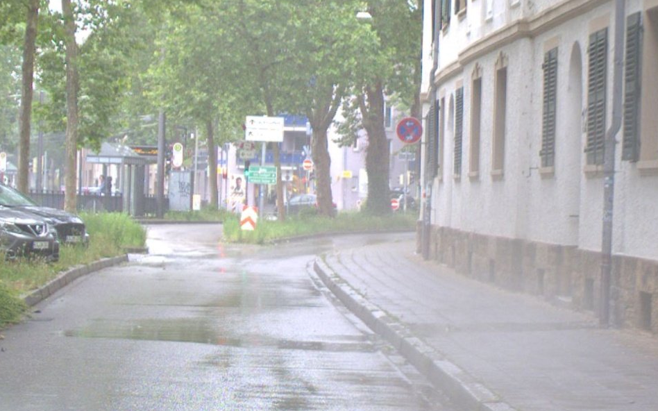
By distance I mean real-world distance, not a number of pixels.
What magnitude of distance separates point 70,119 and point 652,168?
40.6 m

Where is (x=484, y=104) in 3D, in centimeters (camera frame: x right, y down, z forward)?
(265, -171, 4076)

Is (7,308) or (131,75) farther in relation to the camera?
(131,75)

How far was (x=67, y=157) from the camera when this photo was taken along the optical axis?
5368cm

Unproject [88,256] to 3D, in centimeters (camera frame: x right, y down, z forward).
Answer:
(-442, 93, 4359)

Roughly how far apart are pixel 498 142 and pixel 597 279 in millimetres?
11312

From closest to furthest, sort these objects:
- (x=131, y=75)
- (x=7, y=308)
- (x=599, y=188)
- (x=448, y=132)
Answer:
(x=7, y=308)
(x=599, y=188)
(x=448, y=132)
(x=131, y=75)

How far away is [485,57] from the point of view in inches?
1567

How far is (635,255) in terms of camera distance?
26056 millimetres

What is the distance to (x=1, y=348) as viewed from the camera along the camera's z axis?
22.4 metres

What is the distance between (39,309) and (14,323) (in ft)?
4.13

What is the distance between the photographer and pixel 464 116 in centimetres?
4785

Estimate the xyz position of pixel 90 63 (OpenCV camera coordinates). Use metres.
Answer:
(-6.37, -3.78, 63.39)

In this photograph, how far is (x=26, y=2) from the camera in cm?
5240

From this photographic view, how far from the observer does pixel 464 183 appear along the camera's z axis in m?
46.3

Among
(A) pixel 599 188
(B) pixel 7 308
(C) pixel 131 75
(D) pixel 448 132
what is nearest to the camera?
(B) pixel 7 308

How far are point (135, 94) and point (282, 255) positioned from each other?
1613 cm

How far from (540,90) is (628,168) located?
319 inches

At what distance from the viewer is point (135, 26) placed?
65.1m

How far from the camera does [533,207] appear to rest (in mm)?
34055

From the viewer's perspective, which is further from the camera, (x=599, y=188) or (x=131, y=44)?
(x=131, y=44)

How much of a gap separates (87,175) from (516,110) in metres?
28.5

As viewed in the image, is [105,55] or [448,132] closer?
[448,132]
